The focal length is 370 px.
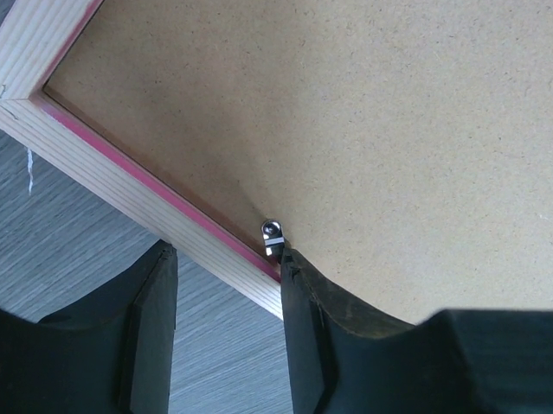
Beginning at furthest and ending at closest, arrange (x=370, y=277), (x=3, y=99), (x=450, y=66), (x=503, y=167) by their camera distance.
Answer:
(x=370, y=277) > (x=503, y=167) > (x=450, y=66) > (x=3, y=99)

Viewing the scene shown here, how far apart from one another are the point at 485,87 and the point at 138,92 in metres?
0.117

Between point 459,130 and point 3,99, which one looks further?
point 459,130

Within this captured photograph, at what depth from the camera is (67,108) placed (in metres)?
0.118

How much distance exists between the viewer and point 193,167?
0.137m

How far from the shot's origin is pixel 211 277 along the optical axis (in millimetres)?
171

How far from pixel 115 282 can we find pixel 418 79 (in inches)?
4.50

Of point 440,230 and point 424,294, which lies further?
point 424,294

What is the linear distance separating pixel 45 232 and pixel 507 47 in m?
0.182

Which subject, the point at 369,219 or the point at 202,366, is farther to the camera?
the point at 202,366

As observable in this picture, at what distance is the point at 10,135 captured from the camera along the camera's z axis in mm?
111

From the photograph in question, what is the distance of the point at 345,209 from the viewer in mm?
154

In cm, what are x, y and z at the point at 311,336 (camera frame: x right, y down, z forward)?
(0.8, 3.2, 9.2)

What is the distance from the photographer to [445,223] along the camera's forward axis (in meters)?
0.163

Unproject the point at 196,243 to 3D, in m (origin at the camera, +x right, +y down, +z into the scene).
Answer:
(-0.033, 0.015, 0.149)

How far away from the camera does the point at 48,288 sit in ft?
0.536

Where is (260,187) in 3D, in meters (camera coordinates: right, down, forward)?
(-0.006, -0.008, 0.145)

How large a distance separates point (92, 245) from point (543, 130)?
7.11 inches

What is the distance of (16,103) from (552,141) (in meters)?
0.185

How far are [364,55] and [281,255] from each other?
8.4 centimetres

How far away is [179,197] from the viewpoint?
14.3 centimetres

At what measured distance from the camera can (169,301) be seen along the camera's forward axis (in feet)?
0.392

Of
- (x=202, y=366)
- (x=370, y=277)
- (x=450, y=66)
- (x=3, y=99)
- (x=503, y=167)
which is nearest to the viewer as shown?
(x=3, y=99)
